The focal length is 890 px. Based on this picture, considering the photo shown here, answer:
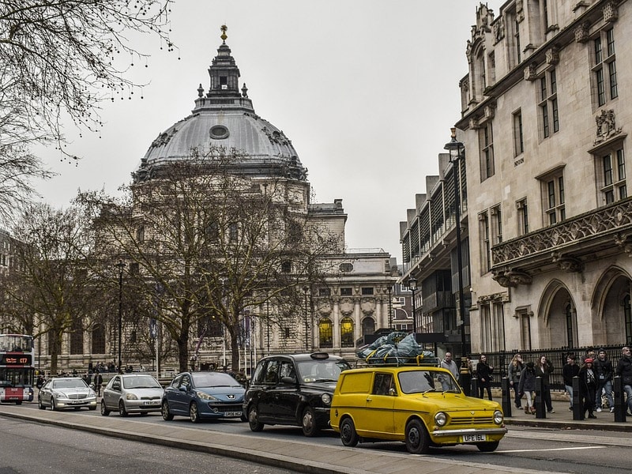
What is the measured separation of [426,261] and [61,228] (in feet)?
88.1

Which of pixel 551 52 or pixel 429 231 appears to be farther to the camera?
pixel 429 231

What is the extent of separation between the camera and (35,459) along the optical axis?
55.3 feet

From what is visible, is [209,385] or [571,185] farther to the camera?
[571,185]

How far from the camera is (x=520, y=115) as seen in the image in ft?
117

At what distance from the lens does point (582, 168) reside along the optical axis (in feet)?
99.9

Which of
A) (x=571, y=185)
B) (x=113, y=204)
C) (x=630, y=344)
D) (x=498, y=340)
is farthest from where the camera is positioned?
(x=113, y=204)

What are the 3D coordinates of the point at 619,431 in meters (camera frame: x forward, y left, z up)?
(19.36, -6.58, -4.22)

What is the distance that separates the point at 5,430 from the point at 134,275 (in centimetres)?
2712

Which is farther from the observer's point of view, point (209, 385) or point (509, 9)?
point (509, 9)

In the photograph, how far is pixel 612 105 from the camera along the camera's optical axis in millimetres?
28625

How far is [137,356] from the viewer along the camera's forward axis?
61.0m

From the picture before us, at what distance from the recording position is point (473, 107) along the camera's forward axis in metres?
39.6

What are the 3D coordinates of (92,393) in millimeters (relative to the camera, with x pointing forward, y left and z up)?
(38875, 9710, -6788)

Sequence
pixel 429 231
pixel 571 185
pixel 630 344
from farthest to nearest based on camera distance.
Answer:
pixel 429 231 → pixel 571 185 → pixel 630 344

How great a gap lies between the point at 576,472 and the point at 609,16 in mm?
19740

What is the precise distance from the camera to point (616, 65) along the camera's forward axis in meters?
28.1

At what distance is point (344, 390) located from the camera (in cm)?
1711

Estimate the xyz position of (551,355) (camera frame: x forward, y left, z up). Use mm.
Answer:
(30266, -7961, -4000)

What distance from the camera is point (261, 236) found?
5550 centimetres

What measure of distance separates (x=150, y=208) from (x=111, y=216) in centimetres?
260

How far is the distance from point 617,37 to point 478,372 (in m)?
11.4

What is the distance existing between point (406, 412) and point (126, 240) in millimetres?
43647
